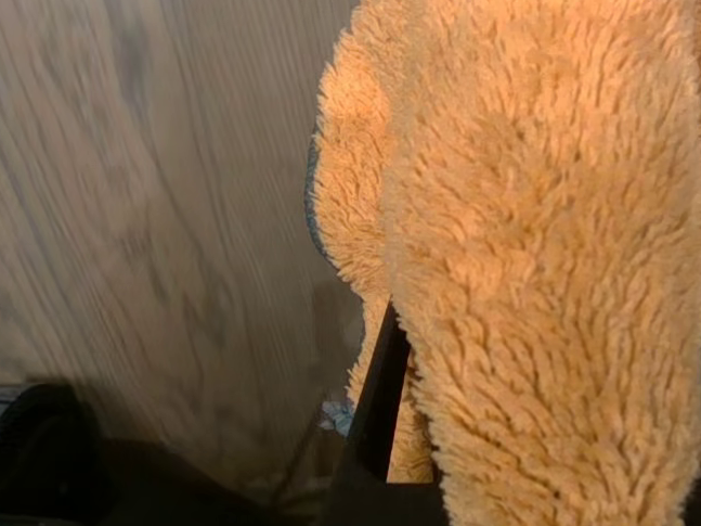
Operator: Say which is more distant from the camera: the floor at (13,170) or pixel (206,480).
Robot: Pixel (206,480).
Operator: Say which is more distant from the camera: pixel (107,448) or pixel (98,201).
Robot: Pixel (107,448).
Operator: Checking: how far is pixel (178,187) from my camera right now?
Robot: Approximately 19.6 inches.
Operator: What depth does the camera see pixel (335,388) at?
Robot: Approximately 21.1 inches.
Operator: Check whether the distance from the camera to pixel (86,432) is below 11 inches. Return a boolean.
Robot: False
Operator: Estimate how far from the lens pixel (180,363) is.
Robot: Approximately 21.7 inches.
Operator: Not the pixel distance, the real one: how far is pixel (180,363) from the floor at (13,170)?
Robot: Approximately 7.0 inches.
